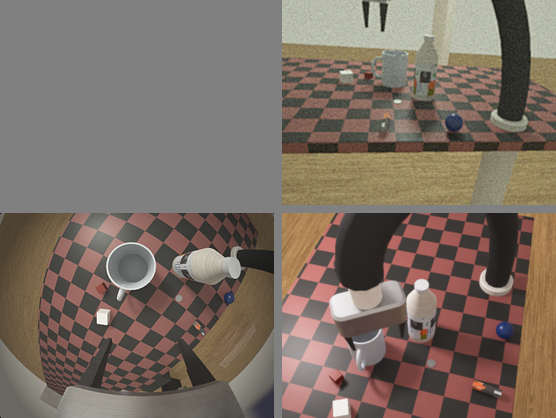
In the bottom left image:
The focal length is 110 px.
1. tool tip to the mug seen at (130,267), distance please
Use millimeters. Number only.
205
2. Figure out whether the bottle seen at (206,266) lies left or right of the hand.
right
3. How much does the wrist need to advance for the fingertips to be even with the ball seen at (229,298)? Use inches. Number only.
6.0
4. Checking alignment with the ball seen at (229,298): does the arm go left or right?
right
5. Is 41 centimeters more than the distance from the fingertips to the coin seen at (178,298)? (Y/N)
Y
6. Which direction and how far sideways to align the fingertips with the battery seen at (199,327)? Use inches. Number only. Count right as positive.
7.8
